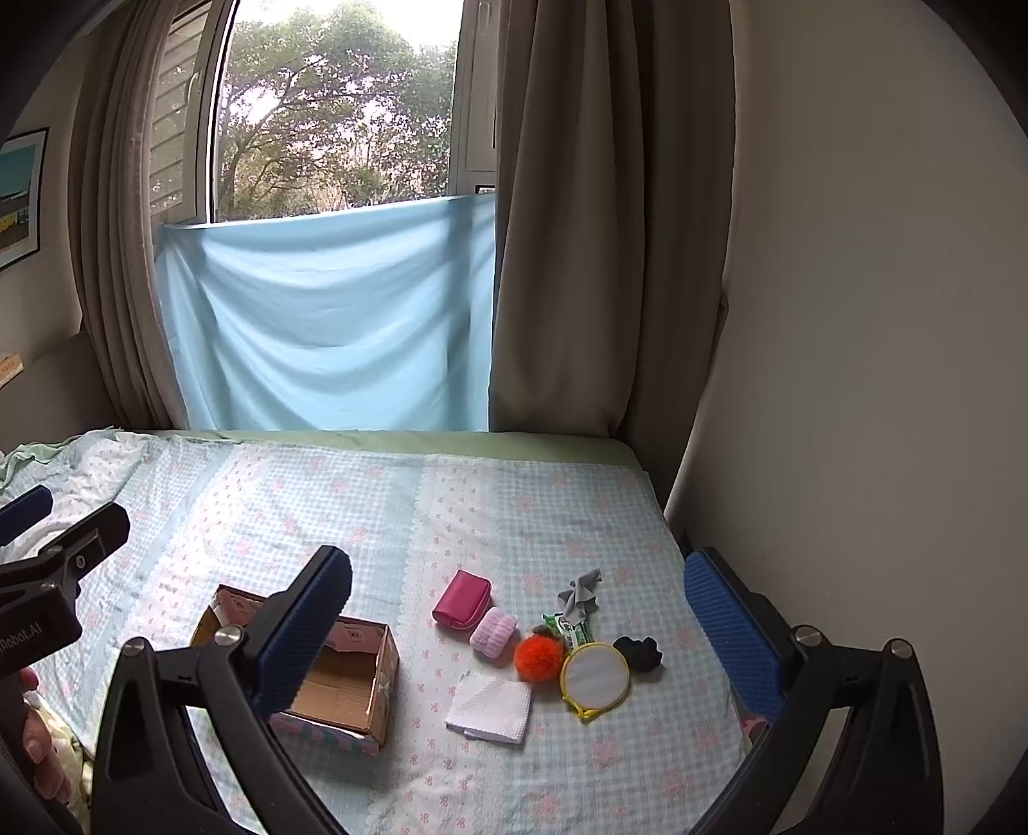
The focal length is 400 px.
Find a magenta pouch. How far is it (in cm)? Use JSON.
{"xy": [461, 597], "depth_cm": 61.5}
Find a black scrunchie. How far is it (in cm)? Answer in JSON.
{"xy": [637, 652], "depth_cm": 52.6}
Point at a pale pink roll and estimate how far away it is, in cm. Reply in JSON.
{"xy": [493, 634], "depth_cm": 55.7}
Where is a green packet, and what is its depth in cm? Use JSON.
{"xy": [567, 627], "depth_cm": 57.7}
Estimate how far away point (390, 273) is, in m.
1.047
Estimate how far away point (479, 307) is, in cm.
112.5
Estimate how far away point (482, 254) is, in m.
1.039
